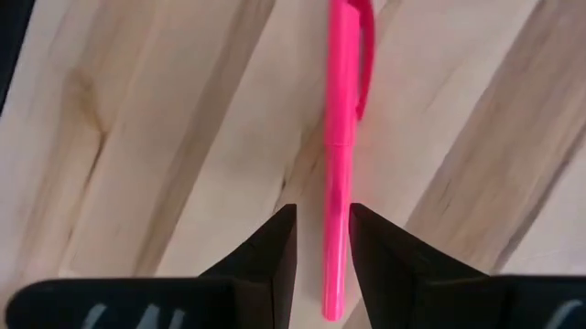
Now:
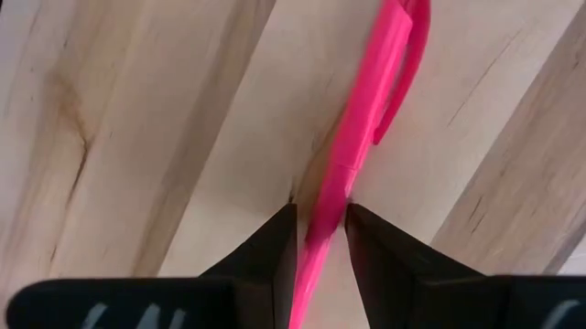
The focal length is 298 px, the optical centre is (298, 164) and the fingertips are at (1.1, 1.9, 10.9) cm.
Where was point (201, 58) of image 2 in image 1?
[207, 59]
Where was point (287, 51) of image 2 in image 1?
[280, 55]
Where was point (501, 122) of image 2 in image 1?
[465, 116]
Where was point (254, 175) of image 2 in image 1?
[251, 164]
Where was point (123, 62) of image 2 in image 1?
[137, 61]
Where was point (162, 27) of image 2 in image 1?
[173, 31]
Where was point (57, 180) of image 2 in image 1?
[75, 168]
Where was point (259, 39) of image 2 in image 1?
[256, 45]
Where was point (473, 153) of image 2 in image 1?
[442, 143]
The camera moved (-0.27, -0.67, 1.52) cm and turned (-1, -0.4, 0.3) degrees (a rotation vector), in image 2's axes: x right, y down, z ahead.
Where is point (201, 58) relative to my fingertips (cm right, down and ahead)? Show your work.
Match in image 1: (207, 59)
Lens distortion: small
Corrected for the turn = (207, 59) rotated by (1, 0.4, -0.3) degrees = (208, 54)
Shift in x = 208 - 201 = 7 px, too small to triangulate
Depth by eye ≈ 10.6 cm
Right of the camera = (x - centre x) * depth / focal length = (201 - 298) * 10.6 / 298 = -3.5 cm
Down from the camera = (y - centre y) * depth / focal length = (58 - 164) * 10.6 / 298 = -3.8 cm
Offset = (right, down, depth) - fingertips = (-3.5, -3.8, 10.6) - (1.1, 1.9, 10.9) = (-4.6, -5.7, -0.3) cm
Between the fingers? no
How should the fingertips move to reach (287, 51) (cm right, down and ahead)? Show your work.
Match in image 1: (280, 55)
Lens distortion: small
Corrected for the turn = (280, 55) rotated by (1, 0.4, -0.3) degrees = (281, 49)
Shift in x = 281 - 287 = -6 px, too small to triangulate
Depth by eye ≈ 10.3 cm
Right of the camera = (x - centre x) * depth / focal length = (287 - 298) * 10.3 / 298 = -0.4 cm
Down from the camera = (y - centre y) * depth / focal length = (51 - 164) * 10.3 / 298 = -3.9 cm
Offset = (right, down, depth) - fingertips = (-0.4, -3.9, 10.3) - (1.1, 1.9, 10.9) = (-1.5, -5.8, -0.6) cm
Between the fingers? no
